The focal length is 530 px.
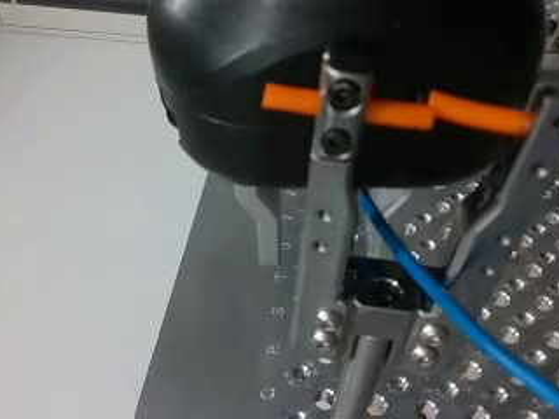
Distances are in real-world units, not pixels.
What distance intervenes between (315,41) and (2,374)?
8.09 inches

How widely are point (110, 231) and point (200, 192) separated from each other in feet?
0.171

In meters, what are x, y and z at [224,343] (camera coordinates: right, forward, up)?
(-0.024, 0.226, -0.057)

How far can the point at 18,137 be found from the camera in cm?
32.9

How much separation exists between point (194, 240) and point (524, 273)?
0.541ft

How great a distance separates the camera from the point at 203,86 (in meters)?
0.079

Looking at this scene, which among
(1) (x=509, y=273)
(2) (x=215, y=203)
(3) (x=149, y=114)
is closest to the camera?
(1) (x=509, y=273)

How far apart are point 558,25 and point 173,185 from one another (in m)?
0.376

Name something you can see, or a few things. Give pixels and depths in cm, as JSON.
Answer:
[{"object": "black clip", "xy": [378, 297], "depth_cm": 9.9}, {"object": "metal post", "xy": [360, 374], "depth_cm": 10.8}]

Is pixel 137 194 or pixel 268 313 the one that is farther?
pixel 137 194

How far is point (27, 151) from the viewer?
0.319 metres

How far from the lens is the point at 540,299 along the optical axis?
251 millimetres

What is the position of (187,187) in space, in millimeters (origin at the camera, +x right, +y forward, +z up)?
(-52, 300, 12)

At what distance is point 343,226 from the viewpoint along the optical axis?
81 millimetres

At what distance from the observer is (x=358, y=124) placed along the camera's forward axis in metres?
0.068

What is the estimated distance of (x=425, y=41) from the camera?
72mm

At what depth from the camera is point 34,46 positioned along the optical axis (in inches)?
16.09

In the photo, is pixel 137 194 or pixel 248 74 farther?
pixel 137 194
